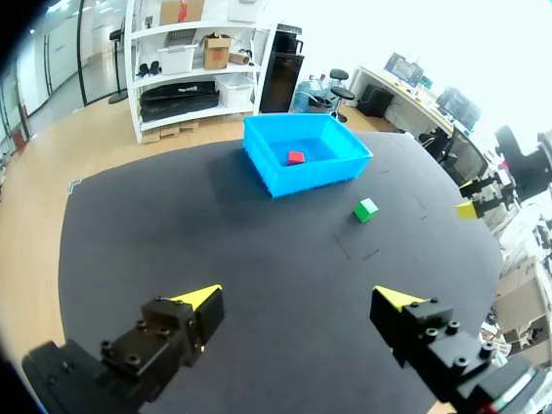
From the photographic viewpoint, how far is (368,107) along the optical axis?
247.3cm

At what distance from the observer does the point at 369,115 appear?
8.538 ft

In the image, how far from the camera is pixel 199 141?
154.9cm

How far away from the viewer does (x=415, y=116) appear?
2203mm

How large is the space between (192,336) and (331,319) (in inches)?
8.81

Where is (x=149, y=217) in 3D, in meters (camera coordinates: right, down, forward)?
(-0.208, 0.015, 0.292)

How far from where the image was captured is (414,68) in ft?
6.007

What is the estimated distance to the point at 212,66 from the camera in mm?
1238

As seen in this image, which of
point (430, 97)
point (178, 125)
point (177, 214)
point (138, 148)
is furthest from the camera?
point (430, 97)

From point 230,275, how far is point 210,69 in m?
1.570

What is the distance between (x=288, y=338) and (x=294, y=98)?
7.588ft

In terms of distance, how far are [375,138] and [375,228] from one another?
0.404 metres

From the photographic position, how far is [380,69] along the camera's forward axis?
221.8 cm

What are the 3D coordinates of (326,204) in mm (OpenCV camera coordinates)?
(93, -5, 370)

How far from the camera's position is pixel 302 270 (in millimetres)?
282

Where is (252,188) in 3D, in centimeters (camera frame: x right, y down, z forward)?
(-4.2, -3.2, 36.5)

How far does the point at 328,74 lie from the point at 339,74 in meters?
0.158

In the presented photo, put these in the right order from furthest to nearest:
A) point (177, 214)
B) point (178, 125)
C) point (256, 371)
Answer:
point (178, 125), point (177, 214), point (256, 371)

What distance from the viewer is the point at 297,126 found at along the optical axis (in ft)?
1.476

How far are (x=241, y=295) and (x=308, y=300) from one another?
3.52 inches

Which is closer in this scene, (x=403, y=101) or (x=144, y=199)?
(x=144, y=199)

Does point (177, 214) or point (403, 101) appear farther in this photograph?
point (403, 101)

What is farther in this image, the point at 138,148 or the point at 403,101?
the point at 403,101
